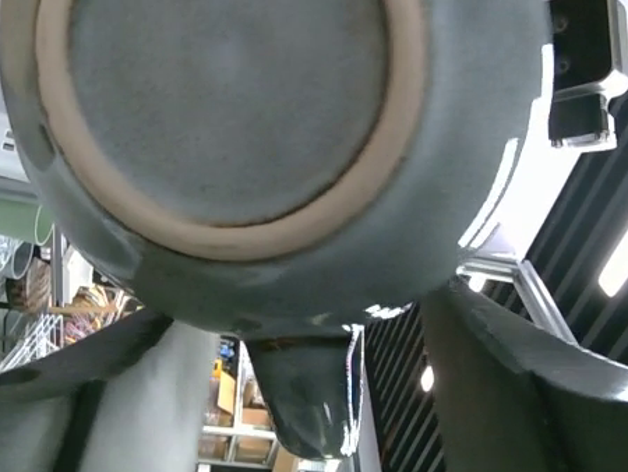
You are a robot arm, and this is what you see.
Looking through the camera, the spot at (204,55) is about 68 mm away.
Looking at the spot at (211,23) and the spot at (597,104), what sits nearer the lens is the spot at (211,23).
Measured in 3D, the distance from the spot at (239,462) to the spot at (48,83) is 4481 mm.
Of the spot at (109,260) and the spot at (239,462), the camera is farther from the spot at (239,462).
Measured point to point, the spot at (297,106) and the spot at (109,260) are 36 mm apart.
